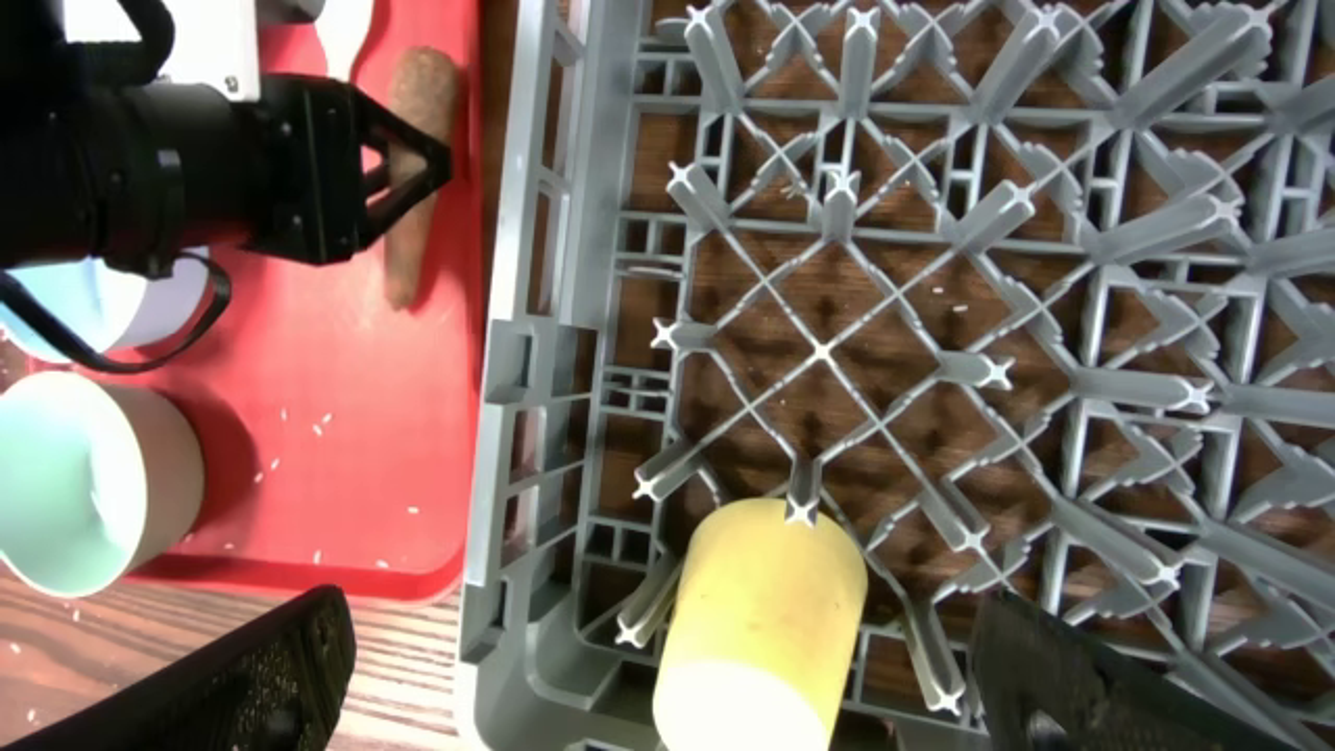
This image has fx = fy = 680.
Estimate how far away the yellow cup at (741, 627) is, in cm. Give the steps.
True size ~ 5.7 cm
Endpoints: (673, 612), (852, 654)
Apparent size = sqrt((852 - 673)**2 + (654 - 612)**2) = 184 px
Depth = focal length * true size / apparent size = 680 * 5.7 / 184 = 21.1 cm
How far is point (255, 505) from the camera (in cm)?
37.6
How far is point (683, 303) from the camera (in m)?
0.303
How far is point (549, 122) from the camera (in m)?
0.265
